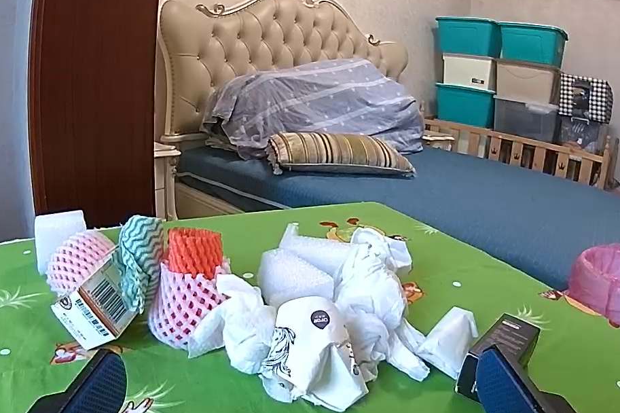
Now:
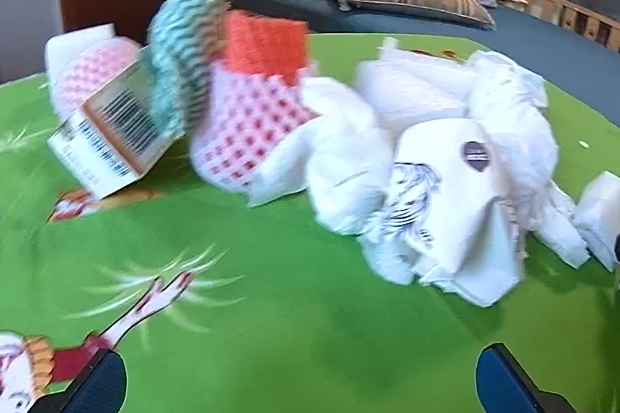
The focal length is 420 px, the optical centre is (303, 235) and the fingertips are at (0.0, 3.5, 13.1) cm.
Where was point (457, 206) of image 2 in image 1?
[307, 351]
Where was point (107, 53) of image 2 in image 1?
[85, 243]
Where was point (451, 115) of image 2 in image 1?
[317, 290]
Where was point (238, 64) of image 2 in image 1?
[176, 266]
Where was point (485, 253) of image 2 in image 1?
[333, 378]
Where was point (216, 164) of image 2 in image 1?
[165, 330]
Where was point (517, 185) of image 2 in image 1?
[365, 332]
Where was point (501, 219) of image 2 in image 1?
[340, 356]
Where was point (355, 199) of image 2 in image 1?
[251, 351]
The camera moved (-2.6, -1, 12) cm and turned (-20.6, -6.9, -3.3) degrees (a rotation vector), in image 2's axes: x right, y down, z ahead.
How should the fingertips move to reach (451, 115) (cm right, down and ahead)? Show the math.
In image 1: (317, 290)
Lens distortion: too large to triangulate
Depth by eye: about 23.4 cm
Right of the camera: about 8.9 cm
Down from the camera: about -7.2 cm
From the fingertips = (right, down, depth) - fingertips = (8.9, -7.2, 23.4) - (0.0, 3.5, 13.1) = (8.9, -10.7, 10.3) cm
Between the fingers? no
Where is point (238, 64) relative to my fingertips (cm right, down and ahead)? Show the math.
In image 1: (176, 266)
Lens distortion: too large to triangulate
Depth by eye: about 19.4 cm
Right of the camera: about -3.2 cm
Down from the camera: about -8.5 cm
From the fingertips = (right, down, depth) - fingertips = (-3.2, -8.5, 19.4) - (0.0, 3.5, 13.1) = (-3.2, -12.0, 6.3) cm
Between the fingers? no
